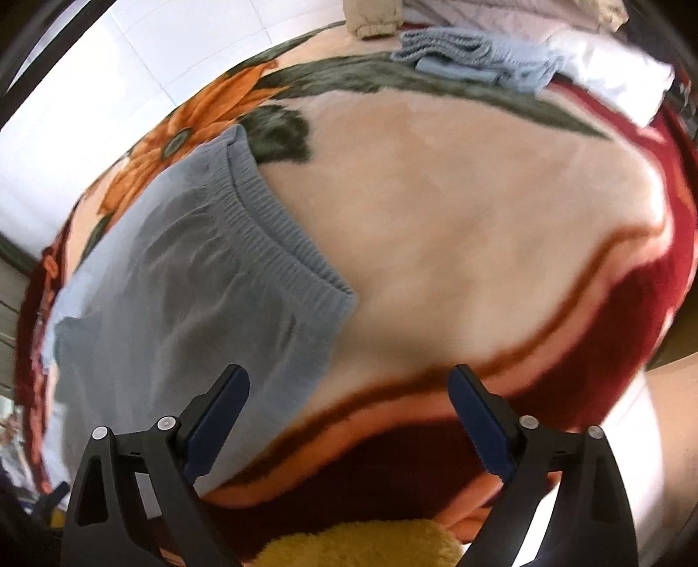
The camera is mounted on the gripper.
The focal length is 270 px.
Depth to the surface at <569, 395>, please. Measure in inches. 4.2in
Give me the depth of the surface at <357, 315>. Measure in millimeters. 141mm
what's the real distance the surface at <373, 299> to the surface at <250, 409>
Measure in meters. 0.097m
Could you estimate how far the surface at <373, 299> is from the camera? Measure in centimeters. 14.2cm
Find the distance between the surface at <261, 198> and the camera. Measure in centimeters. 17.5cm
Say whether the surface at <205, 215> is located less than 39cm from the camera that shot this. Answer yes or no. yes
